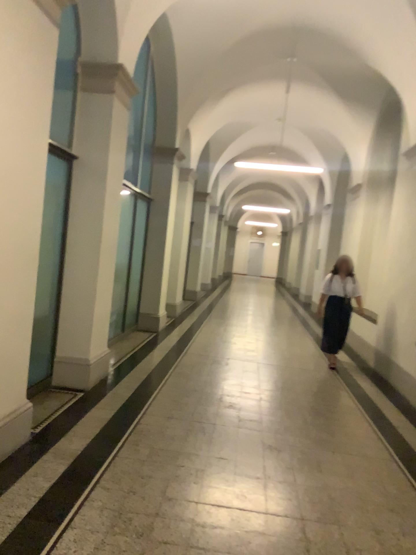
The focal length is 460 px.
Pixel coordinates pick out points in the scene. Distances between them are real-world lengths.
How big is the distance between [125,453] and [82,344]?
1545 millimetres

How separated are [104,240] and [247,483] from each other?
8.37ft

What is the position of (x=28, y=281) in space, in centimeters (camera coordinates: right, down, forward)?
(-116, 7, 297)

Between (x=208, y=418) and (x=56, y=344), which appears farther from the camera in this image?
(x=56, y=344)

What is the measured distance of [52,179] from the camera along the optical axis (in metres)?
4.27

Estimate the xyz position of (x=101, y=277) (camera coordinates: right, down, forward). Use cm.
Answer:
(-103, 6, 446)

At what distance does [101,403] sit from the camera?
156 inches

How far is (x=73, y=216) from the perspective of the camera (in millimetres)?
4344

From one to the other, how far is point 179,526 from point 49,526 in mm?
646

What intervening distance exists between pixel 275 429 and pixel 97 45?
3784mm

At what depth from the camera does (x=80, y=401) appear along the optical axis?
4008 mm

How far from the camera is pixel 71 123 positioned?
4305 mm

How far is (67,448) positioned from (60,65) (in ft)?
10.8

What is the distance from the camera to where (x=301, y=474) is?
10.0ft

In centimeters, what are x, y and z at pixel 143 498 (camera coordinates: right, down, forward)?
(-36, 128, 258)

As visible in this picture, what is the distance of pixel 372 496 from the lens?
2.87 metres

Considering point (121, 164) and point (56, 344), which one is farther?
point (121, 164)

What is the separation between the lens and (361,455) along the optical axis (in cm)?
345

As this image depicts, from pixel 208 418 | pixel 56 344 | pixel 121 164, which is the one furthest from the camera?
pixel 121 164

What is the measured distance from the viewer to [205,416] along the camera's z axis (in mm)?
3963

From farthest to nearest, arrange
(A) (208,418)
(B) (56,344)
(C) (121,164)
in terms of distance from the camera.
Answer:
(C) (121,164) > (B) (56,344) > (A) (208,418)

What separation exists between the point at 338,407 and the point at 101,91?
380 centimetres
